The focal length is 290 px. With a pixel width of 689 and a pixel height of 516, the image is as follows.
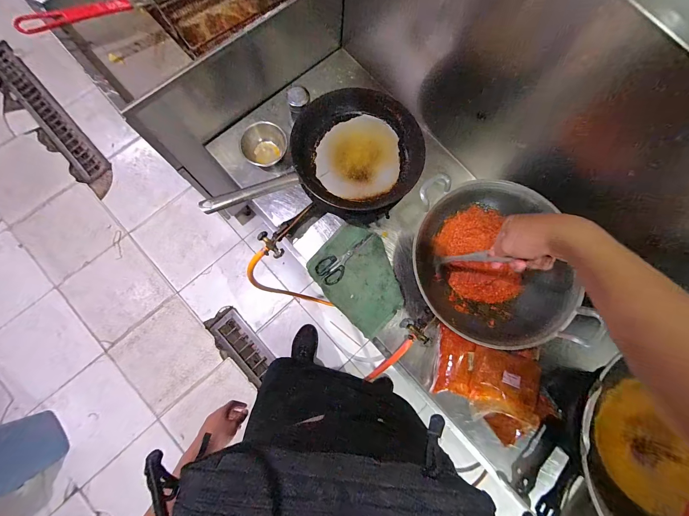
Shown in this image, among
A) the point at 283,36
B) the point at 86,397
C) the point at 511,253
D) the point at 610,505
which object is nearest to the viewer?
the point at 511,253

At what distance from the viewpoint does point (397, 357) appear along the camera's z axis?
2.517ft

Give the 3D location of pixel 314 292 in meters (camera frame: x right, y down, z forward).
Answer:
(-0.156, 0.174, 1.489)

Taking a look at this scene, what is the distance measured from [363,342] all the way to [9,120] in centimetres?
227.7

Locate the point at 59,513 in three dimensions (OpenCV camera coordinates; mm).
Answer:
(-1270, 1141, 1299)

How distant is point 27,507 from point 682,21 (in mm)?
2606

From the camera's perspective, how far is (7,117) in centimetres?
160.2

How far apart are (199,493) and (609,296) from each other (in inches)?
17.22

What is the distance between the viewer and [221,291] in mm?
1475

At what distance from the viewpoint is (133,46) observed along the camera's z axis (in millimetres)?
781

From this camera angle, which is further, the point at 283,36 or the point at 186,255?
the point at 186,255

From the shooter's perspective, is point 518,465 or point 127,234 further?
point 127,234

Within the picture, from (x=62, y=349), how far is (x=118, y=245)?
1.831ft

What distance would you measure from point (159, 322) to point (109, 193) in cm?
76.9

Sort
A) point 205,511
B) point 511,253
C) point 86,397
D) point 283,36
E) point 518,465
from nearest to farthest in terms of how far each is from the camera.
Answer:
point 205,511
point 511,253
point 518,465
point 283,36
point 86,397

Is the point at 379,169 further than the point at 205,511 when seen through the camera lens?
Yes

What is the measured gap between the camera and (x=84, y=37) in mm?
765

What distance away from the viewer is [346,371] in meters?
1.40

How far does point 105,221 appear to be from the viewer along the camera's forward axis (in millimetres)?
1514

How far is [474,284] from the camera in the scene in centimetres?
71.3

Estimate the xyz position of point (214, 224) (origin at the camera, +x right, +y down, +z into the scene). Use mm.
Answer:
(-688, -176, 1545)

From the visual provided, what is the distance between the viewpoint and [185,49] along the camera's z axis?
813 millimetres

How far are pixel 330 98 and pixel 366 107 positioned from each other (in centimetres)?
9.5
